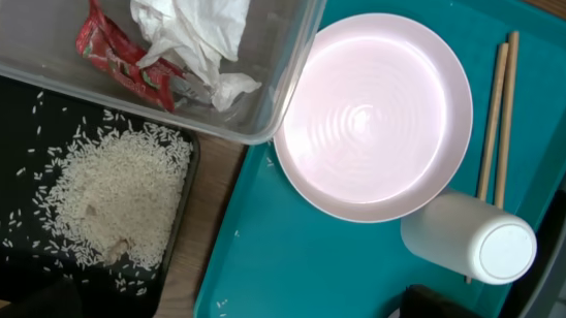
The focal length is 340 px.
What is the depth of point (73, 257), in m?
0.32
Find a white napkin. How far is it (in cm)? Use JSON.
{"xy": [191, 22], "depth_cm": 25.1}
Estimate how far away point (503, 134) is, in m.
0.33
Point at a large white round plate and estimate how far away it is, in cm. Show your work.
Pixel: (372, 136)
Endpoints: (340, 218), (419, 24)
Span in pixels = sqrt((419 - 340)**2 + (218 - 24)**2) = 209 px
Real span ~ 18.9 cm
Distance from the camera = focal length * real span / span in pixels = 340 * 18.9 / 209 = 30.7 cm
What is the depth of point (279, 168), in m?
0.32
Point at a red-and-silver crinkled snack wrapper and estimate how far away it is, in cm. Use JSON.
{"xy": [103, 44], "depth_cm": 25.4}
